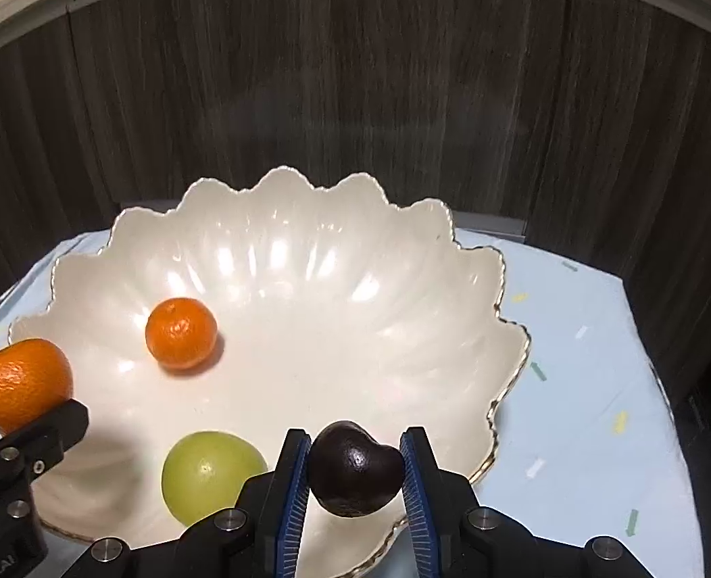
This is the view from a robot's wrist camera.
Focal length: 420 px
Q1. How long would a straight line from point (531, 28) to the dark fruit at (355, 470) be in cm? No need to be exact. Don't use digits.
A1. Forty-four centimetres.

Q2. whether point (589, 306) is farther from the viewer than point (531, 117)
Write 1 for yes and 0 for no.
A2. 0

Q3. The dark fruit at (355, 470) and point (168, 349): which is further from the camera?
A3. Point (168, 349).

